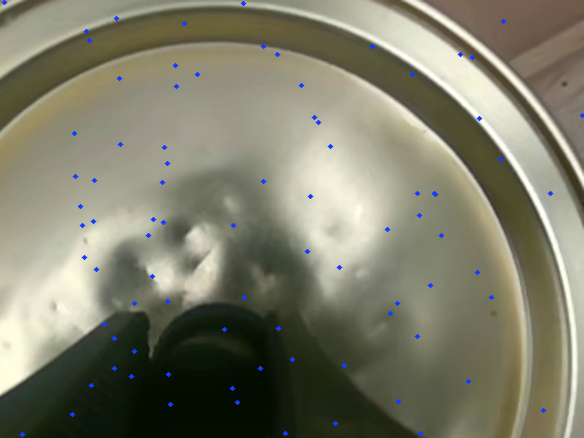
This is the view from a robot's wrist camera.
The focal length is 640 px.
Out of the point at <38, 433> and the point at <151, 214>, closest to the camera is the point at <38, 433>.
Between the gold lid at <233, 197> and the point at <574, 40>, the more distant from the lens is the point at <574, 40>.
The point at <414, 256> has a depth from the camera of 15 cm.
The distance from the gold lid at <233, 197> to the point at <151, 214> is 2 cm.
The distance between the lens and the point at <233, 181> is 15 cm.
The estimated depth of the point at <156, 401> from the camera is 11 cm.
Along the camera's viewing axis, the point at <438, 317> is 15 cm out.
